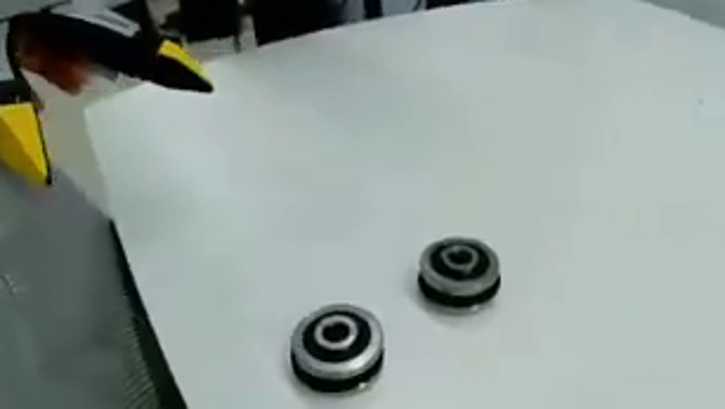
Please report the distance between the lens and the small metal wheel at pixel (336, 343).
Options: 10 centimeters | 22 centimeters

22 centimeters

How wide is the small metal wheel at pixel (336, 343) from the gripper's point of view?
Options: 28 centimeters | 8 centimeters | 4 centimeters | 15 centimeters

4 centimeters

